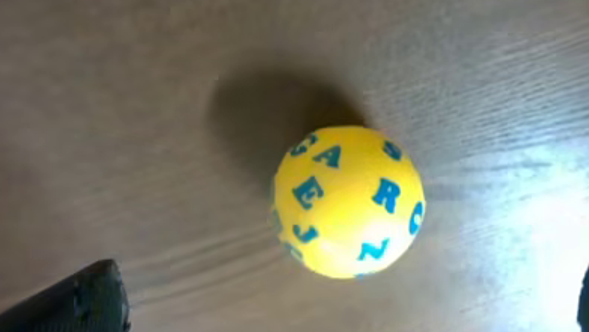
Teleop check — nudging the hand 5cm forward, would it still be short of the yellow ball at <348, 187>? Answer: Yes
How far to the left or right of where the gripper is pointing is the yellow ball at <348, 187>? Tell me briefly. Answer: Just about 0.4cm to the left.
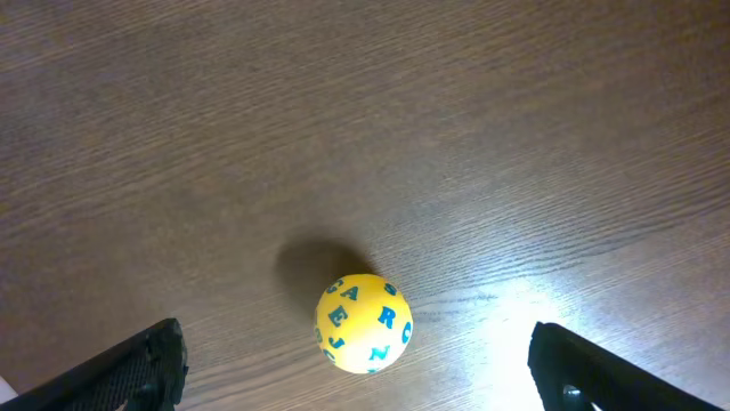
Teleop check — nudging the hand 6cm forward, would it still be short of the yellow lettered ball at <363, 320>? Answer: Yes
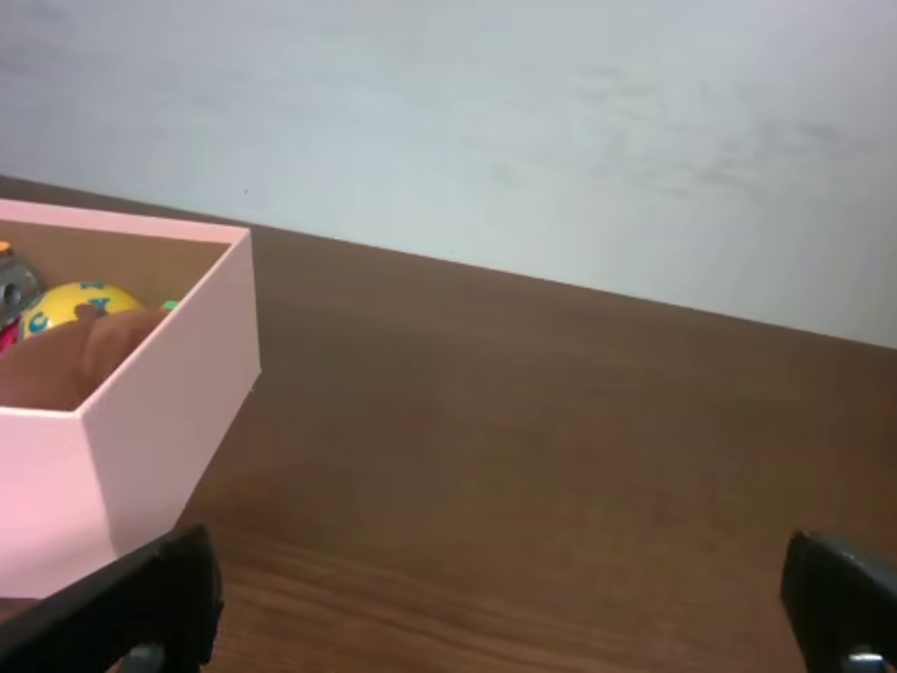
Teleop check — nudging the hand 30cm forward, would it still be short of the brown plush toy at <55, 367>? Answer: No
